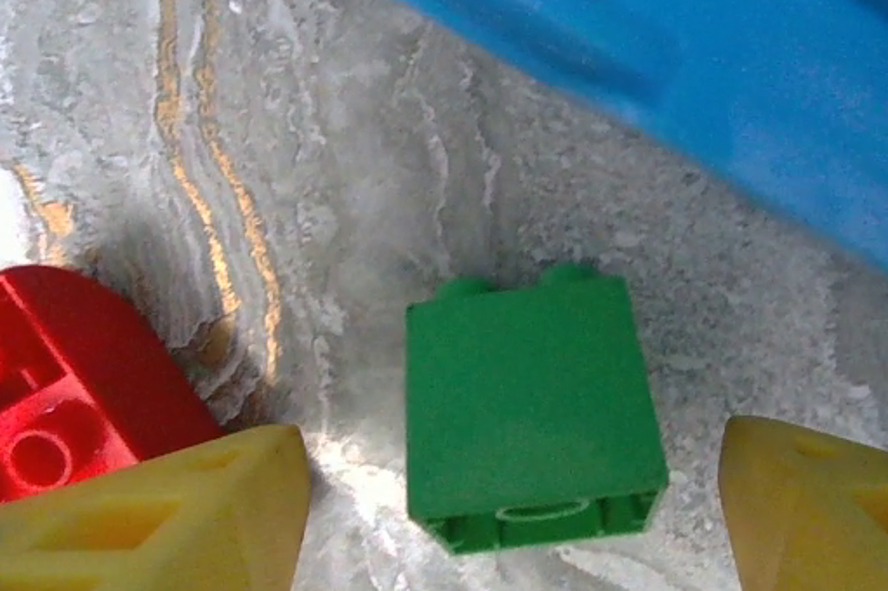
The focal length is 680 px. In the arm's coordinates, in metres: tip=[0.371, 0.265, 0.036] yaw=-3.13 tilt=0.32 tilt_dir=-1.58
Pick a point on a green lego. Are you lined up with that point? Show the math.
Green lego: at (530, 414)
Going straight down, the gripper lands at: (515, 454)
Gap right in the picture ≈ 0.002 m
Gap up in the picture ≈ 0.009 m
Picture right, in the arm's axes = (cos(yaw), sin(yaw)) = (cos(-3.13), sin(-3.13)) = (-1.000, -0.012)
Picture up, in the arm's axes = (-sin(yaw), cos(yaw)) = (0.012, -1.000)
Move = gap right × picture right + gap up × picture up = 0.002 × (-1.000, -0.012) + 0.009 × (0.012, -1.000) = (-0.002, -0.009) m
New position = tip + move = (0.371, 0.265) + (-0.002, -0.009) = (0.369, 0.256) m
Length of the move = √((-0.002)² + (-0.009)²) = 0.009 m
Lined up (within 0.02 m)? 0.009 < 0.02, so yes
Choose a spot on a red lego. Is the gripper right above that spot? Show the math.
Red lego: at (66, 388)
Going straight down, the gripper lands at: (515, 454)
Gap right in the picture ≈ -0.062 m
Gap up in the picture ≈ 0.011 m
Picture right, in the arm's axes = (cos(yaw), sin(yaw)) = (cos(-3.13), sin(-3.13)) = (-1.000, -0.012)
Picture up, in the arm's axes = (-sin(yaw), cos(yaw)) = (0.012, -1.000)
Move = gap right × picture right + gap up × picture up = -0.062 × (-1.000, -0.012) + 0.011 × (0.012, -1.000) = (0.062, -0.010) m
New position = tip + move = (0.371, 0.265) + (0.062, -0.010) = (0.433, 0.255) m
Length of the move = √(0.062² + (-0.010)²) = 0.063 m
Lined up (within 0.02 m)? 0.063 ≥ 0.02, so no
